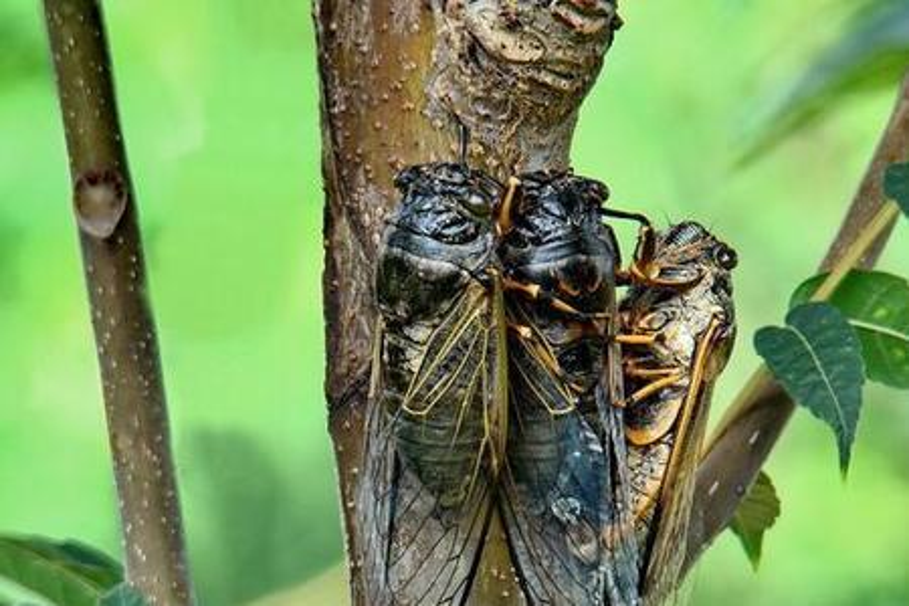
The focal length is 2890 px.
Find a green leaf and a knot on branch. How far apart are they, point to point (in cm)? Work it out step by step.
Green leaf: at (819, 366), depth: about 45.8 cm
Knot on branch: at (99, 203), depth: about 44.5 cm
Gap in the image plane: about 11.5 cm
Depth gap = 45.8 - 44.5 = 1.3 cm
Straight-line distance = sqrt(gap in the image plane^2 + depth gap^2) = sqrt(11.5^2 + 1.3^2) = 11.6 cm
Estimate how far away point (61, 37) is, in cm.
44.5
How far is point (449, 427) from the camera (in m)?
0.45
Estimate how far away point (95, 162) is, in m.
0.45
